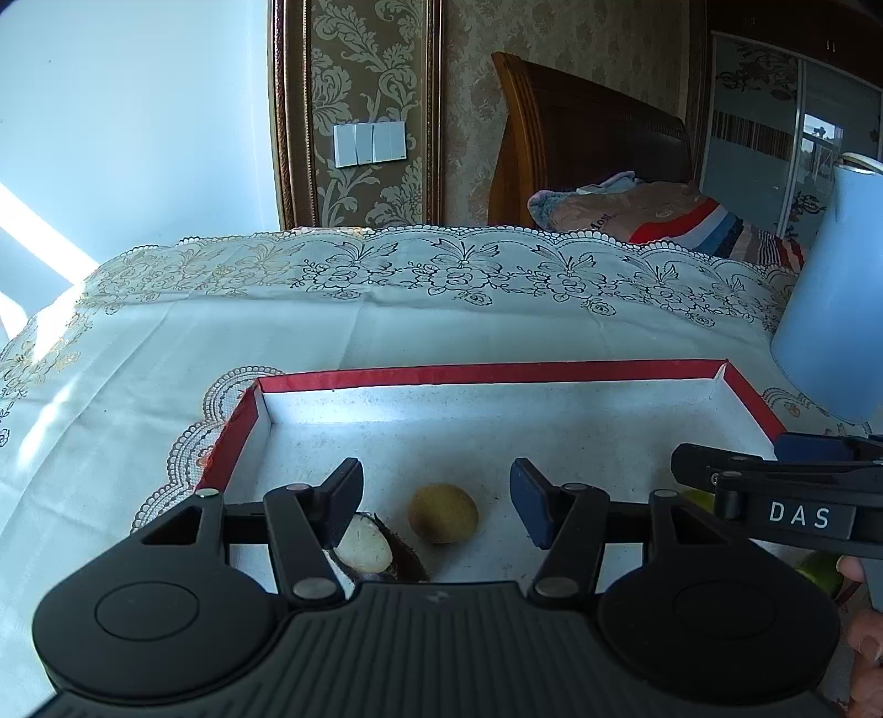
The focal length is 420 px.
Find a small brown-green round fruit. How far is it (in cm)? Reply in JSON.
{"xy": [443, 512], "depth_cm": 16.8}
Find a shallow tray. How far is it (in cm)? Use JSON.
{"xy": [354, 379], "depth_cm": 22.5}
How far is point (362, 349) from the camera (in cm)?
30.4
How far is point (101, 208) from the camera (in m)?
0.524
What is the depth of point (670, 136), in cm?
170.5
